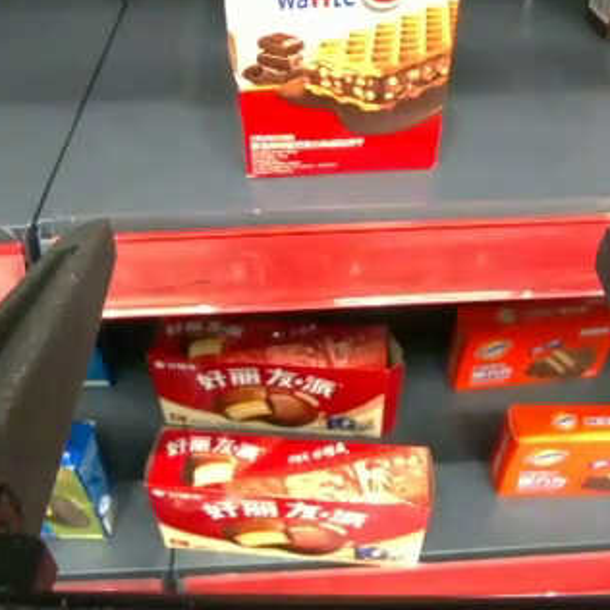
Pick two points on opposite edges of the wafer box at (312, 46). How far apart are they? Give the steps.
Actual size ≈ 9.7 cm
Edges: (230, 46), (454, 46)
Apparent size = 454 - 230 = 224 px
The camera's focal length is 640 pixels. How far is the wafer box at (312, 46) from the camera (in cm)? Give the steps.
Distance = focal length × actual size / apparent size = 640 × 9.7 / 224 = 27.7 cm
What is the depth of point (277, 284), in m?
0.30
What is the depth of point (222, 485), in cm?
50.1
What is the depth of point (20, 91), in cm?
38.5
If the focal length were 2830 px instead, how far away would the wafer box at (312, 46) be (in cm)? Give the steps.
Distance = focal length × actual size / apparent size = 2830 × 9.7 / 224 = 122.5 cm
